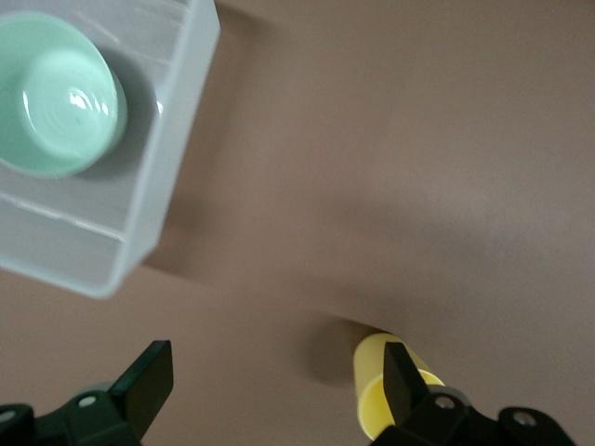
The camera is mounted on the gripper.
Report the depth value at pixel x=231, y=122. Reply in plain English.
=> The distance from the camera to pixel x=231, y=122 comes out to 0.328 metres.
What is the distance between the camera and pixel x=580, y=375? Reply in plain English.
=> The distance from the camera to pixel x=580, y=375 is 0.383 metres.
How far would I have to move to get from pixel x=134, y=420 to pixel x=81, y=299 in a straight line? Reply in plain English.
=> The distance separating pixel x=134, y=420 and pixel x=81, y=299 is roughly 0.289 metres.
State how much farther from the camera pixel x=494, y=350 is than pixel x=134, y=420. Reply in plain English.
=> Compared with pixel x=134, y=420, pixel x=494, y=350 is farther from the lens by 0.257 metres.
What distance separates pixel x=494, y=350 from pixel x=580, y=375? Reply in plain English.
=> Pixel x=494, y=350 and pixel x=580, y=375 sit about 0.101 metres from each other.
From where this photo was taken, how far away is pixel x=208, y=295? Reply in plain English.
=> Judging by eye, pixel x=208, y=295 is 0.357 metres from the camera.
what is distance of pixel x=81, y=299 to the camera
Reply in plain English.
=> The distance from the camera to pixel x=81, y=299 comes out to 0.356 metres.
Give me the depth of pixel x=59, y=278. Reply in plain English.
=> The camera depth at pixel x=59, y=278 is 0.253 metres.
